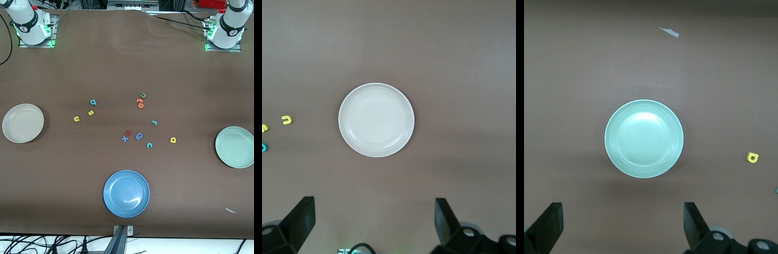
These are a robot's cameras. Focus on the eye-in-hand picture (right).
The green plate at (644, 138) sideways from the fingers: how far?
right by 0.029 m
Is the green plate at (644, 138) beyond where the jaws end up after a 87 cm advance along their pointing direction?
no
